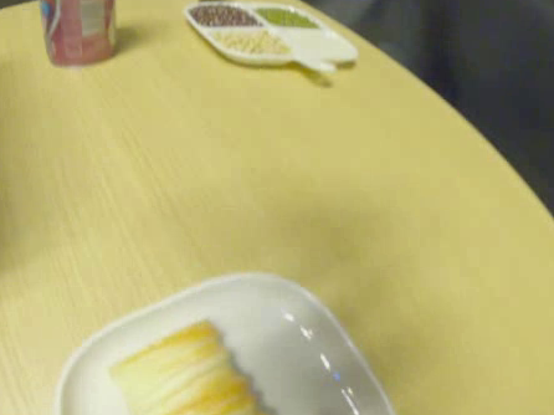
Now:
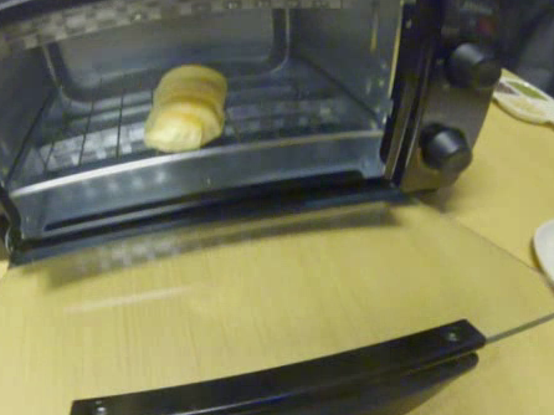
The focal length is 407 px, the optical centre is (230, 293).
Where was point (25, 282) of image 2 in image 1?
out of view
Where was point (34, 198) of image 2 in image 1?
out of view
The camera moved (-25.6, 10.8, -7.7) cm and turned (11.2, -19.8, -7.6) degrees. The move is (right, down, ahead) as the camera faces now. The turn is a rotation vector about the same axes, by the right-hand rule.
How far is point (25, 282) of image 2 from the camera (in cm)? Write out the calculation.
Match in image 1: out of view, so can't triangulate
Depth by eye ≈ 26.1 cm
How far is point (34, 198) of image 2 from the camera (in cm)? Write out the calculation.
Match in image 1: out of view, so can't triangulate
Depth by eye ≈ 22.6 cm
